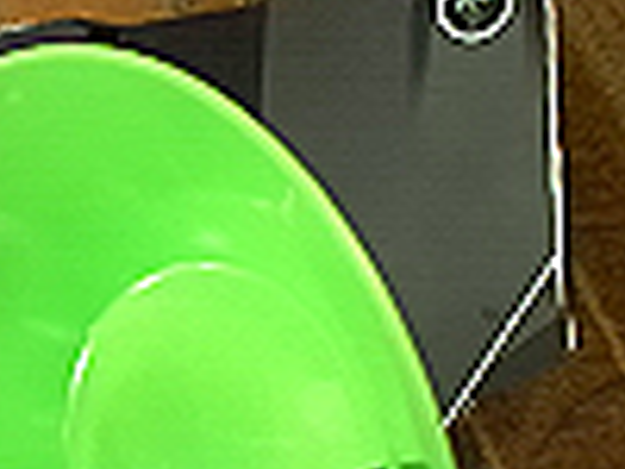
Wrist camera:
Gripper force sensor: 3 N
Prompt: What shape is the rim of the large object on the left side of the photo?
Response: Its rim is a smooth, rounded curve.

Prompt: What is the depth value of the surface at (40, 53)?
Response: roughly 14.8 centimeters

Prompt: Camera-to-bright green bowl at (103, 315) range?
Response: roughly 18.7 centimeters

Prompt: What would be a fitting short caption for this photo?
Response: Green bowl on a dark surface

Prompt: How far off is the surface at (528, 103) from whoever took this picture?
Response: roughly 41.3 centimeters

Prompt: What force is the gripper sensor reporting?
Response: 3 N

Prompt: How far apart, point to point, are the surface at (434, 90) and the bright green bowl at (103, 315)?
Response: roughly 32.7 centimeters

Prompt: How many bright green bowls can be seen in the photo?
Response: One

